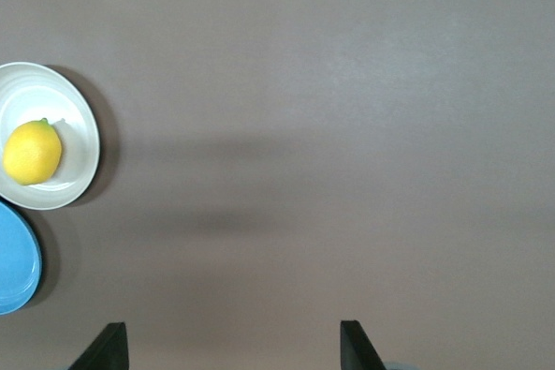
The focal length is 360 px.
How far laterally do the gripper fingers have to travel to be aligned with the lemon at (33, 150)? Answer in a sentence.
It's 26.9 cm left.
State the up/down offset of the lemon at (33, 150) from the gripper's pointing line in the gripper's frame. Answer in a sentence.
You need 8.1 cm up.
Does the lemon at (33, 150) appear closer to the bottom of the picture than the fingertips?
No.
